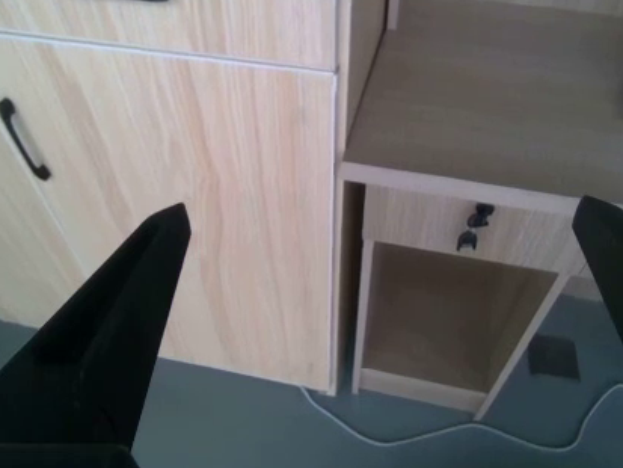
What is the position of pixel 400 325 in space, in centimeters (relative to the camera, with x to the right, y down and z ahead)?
(18.6, 19.2, 101.9)

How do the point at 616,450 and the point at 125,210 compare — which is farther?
the point at 616,450

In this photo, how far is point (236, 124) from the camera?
0.540m

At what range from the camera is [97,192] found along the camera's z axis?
0.677 m

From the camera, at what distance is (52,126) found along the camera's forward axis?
60.5 centimetres

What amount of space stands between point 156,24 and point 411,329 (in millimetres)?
754

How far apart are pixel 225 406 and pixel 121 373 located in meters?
1.000

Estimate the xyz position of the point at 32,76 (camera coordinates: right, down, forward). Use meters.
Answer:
(-0.305, -0.172, 0.556)

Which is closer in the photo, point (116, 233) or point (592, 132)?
point (592, 132)

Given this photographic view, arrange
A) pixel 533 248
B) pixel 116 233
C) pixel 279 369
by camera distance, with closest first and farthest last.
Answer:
1. pixel 533 248
2. pixel 116 233
3. pixel 279 369

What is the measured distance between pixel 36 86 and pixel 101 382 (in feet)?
1.904

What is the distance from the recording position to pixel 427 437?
0.984 m

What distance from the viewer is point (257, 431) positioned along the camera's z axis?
0.998 metres

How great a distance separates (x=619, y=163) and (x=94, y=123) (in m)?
0.601

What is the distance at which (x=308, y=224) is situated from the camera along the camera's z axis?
0.632 m

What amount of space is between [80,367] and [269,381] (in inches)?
40.27

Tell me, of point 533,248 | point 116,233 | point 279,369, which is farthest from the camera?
point 279,369

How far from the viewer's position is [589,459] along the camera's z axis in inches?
37.18

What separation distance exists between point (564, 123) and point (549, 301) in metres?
0.246

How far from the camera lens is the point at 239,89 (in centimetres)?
50.6

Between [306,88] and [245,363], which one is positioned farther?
[245,363]

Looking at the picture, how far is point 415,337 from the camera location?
3.285 ft

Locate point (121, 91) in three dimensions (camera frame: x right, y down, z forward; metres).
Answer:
(-0.204, -0.152, 0.542)
